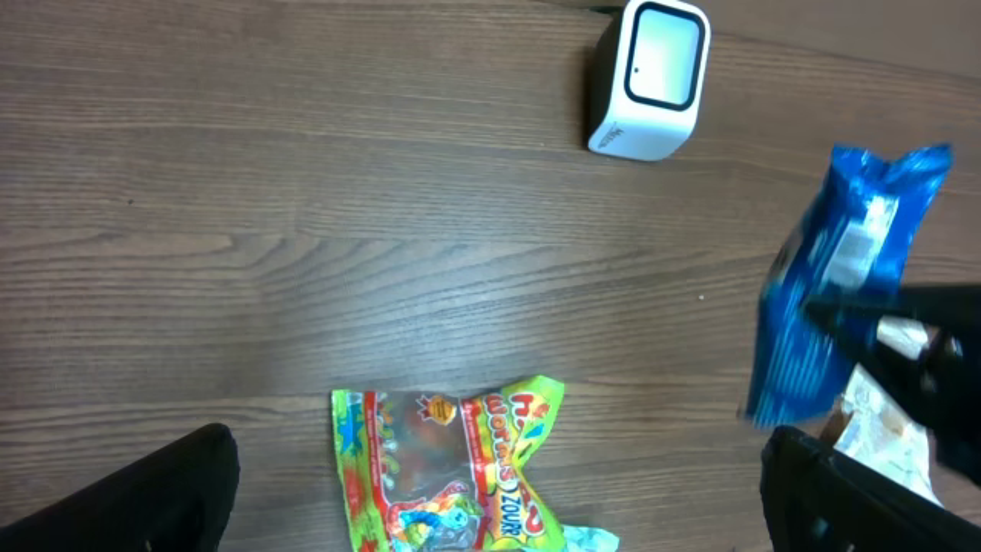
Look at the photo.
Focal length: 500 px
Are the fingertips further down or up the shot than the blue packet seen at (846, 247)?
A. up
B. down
B

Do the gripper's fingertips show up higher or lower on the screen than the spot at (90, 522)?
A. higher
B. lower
A

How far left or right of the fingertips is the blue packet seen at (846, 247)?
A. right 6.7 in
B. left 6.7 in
A

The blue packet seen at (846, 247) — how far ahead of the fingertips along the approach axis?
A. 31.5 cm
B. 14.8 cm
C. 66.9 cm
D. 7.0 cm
B

